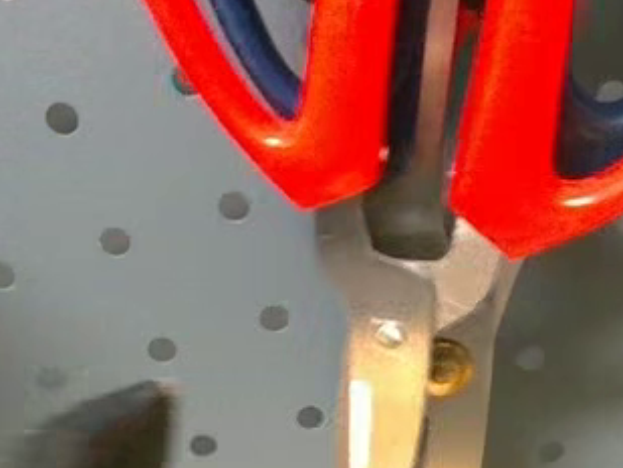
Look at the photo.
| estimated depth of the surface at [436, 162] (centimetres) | 10.6 |
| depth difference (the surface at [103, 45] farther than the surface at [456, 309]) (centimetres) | 3.6 |
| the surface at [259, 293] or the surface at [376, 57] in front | surface at [376, 57] |
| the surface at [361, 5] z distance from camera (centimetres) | 8.8 |
